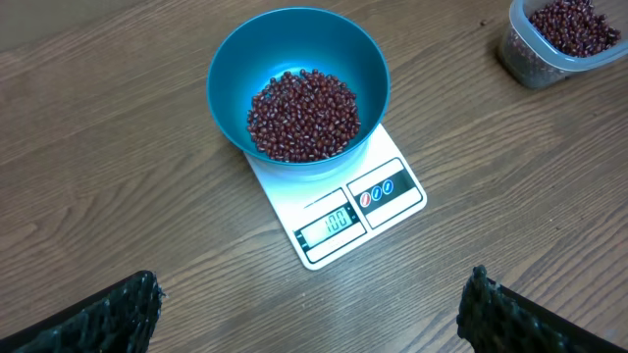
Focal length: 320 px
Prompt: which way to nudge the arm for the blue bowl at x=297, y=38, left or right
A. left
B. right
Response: A. left

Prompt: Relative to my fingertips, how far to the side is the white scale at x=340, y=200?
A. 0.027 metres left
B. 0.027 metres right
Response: B. 0.027 metres right

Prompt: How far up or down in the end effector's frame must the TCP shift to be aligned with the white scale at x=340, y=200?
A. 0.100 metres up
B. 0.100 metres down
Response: B. 0.100 metres down

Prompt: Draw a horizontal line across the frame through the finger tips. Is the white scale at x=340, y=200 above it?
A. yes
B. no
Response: A. yes

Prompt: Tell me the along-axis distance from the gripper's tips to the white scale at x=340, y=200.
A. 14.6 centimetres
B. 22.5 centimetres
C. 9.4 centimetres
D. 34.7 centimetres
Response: B. 22.5 centimetres

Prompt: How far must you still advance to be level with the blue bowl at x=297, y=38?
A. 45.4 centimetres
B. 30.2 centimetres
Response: B. 30.2 centimetres

